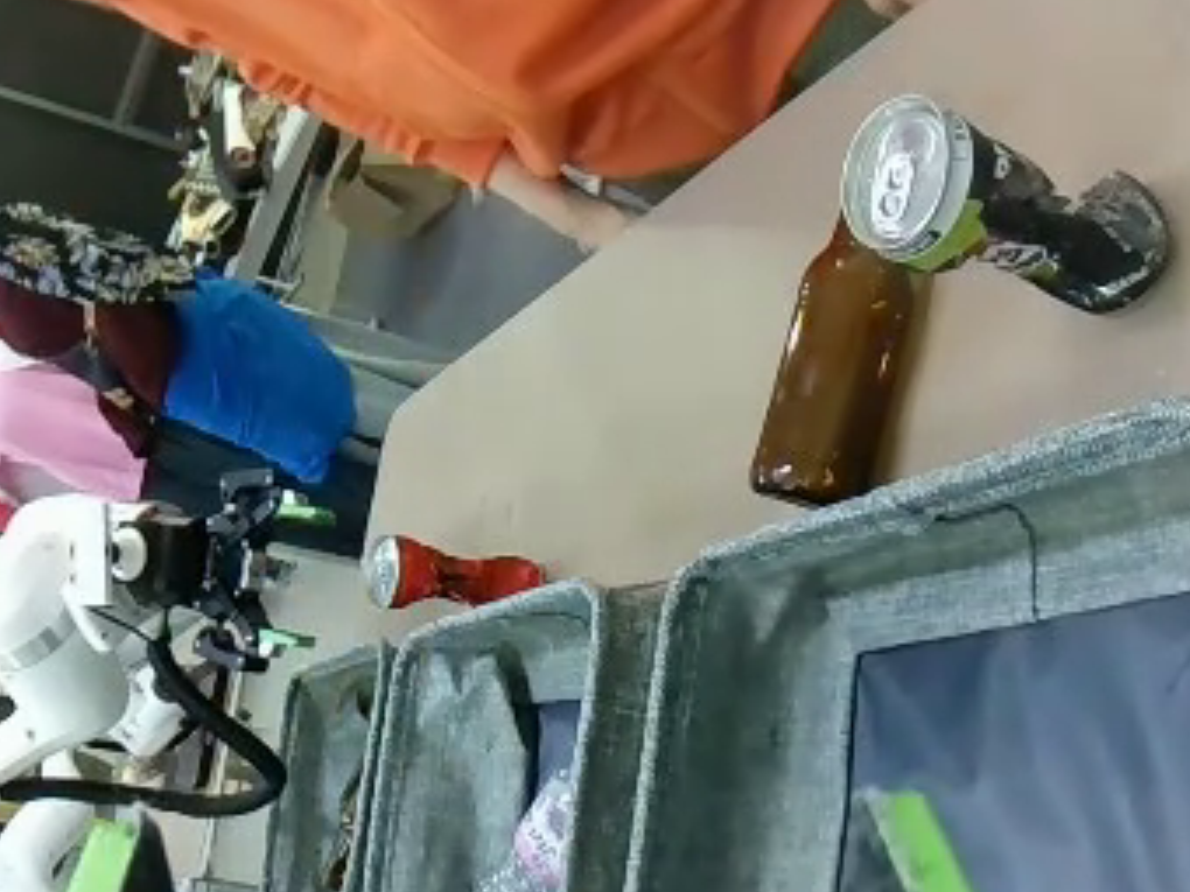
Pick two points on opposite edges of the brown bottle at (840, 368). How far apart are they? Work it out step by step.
Actual span ≈ 5.4 cm
Edges: (784, 353), (896, 383)
Span in the image = sqrt((896 - 784)^2 + (383 - 353)^2) = 116 px
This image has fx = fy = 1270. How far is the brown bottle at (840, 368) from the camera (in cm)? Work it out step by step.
Depth = focal length * actual span / span in the image = 1270 * 5.4 / 116 = 59.1 cm
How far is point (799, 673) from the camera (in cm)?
54.7
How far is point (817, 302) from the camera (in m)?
0.570
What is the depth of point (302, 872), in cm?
107.3
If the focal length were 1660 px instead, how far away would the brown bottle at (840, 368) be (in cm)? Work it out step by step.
Depth = focal length * actual span / span in the image = 1660 * 5.4 / 116 = 77.3 cm
